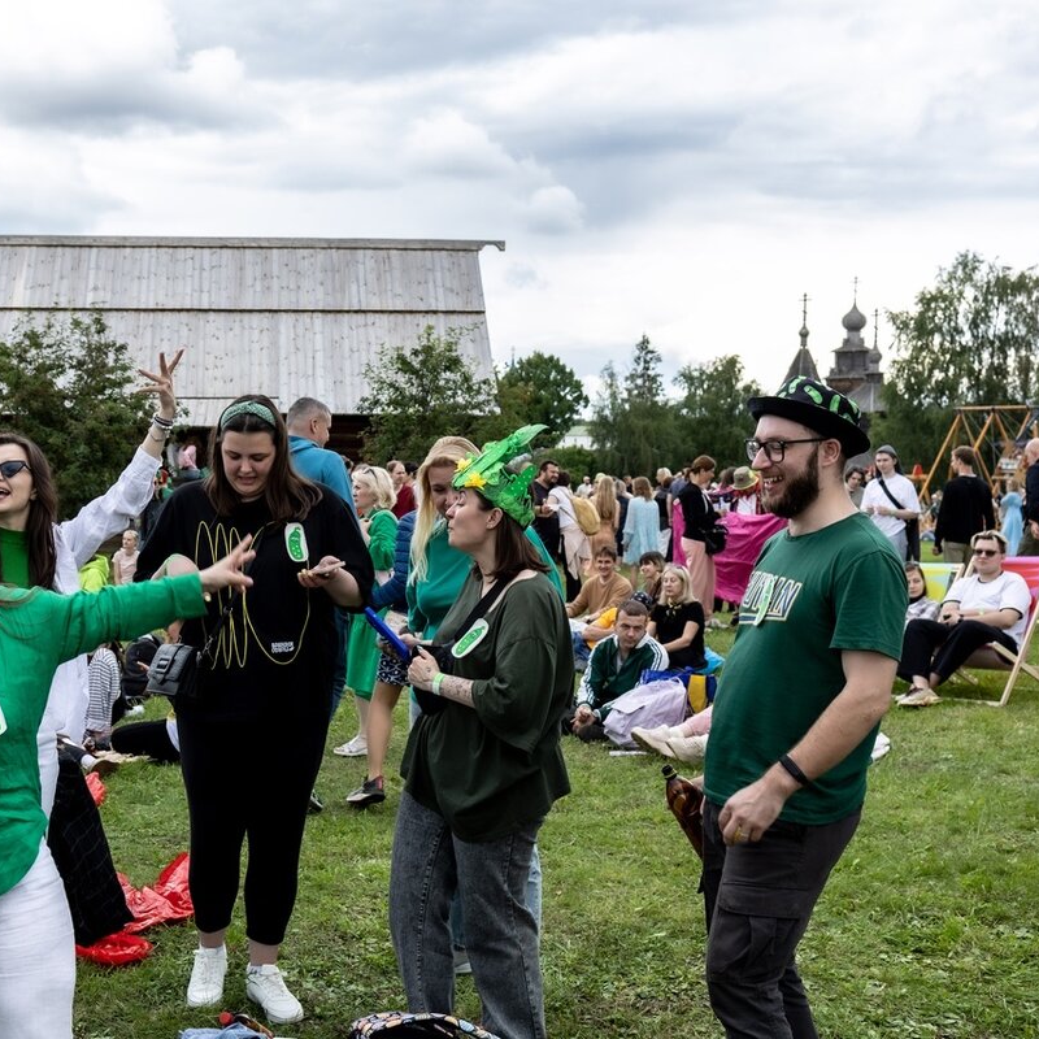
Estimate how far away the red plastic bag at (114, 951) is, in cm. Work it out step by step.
Edge pixels: (79, 958), (150, 942)
Real size ≈ 28.3 cm
Apparent size = √((150 - 79)² + (958 - 942)²) = 73 px
Focal length ≈ 1320 px
Depth = focal length × real size / apparent size = 1320 × 28.3 / 73 = 511.7 cm
